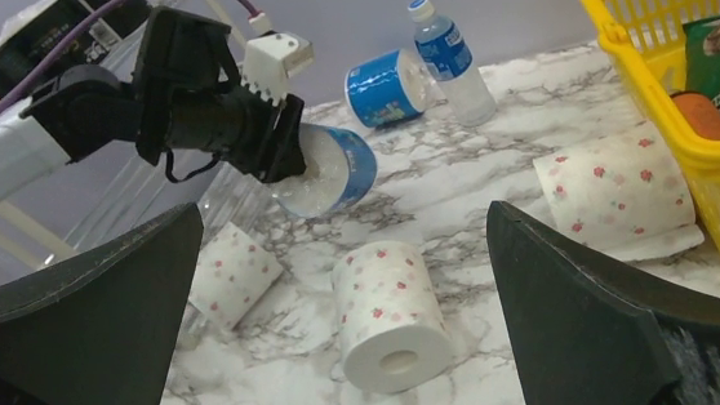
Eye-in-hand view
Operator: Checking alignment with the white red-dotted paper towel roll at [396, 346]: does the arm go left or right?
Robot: Right
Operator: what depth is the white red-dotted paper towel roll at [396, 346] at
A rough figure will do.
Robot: 0.48 m
